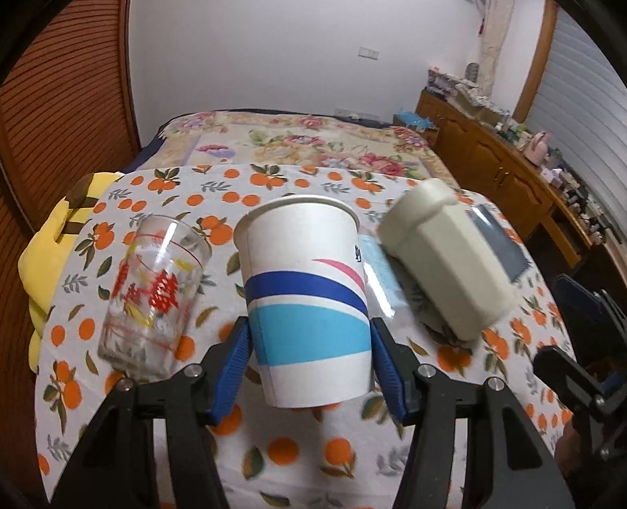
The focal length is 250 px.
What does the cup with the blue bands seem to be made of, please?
It looks like paper
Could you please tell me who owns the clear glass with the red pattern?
Can't tell from the photo
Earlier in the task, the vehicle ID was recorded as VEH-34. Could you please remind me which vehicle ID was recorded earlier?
The vehicle ID recorded earlier was VEH-34.
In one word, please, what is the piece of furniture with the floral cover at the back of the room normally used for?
Sleeping
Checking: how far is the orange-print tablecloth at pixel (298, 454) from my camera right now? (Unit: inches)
4.8 inches
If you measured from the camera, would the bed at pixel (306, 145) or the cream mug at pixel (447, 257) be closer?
the cream mug
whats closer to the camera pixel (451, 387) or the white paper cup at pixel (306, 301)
pixel (451, 387)
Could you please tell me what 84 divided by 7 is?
It is 12
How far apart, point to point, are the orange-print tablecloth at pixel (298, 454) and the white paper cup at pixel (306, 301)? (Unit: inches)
4.6 inches
